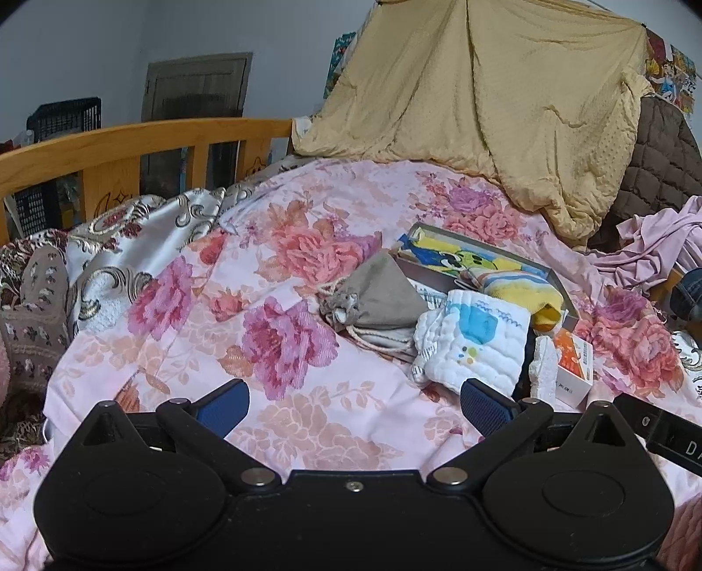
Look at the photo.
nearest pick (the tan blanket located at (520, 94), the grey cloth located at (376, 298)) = grey cloth
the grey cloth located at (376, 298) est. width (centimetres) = 7.9
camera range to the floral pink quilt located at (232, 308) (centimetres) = 35.0
